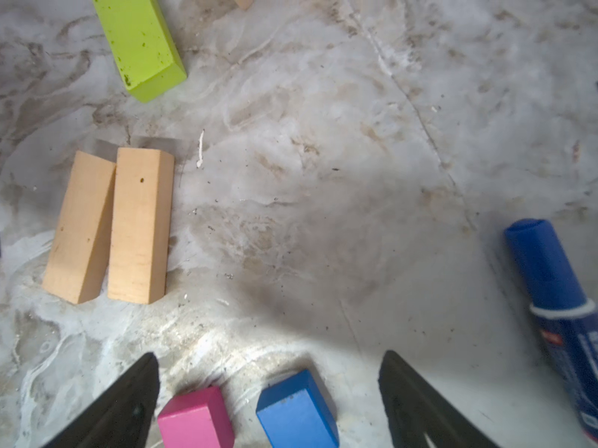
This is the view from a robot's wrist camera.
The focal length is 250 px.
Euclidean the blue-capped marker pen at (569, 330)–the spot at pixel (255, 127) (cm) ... 15.7
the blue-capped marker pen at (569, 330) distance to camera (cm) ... 11.3
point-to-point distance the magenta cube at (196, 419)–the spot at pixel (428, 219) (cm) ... 14.6
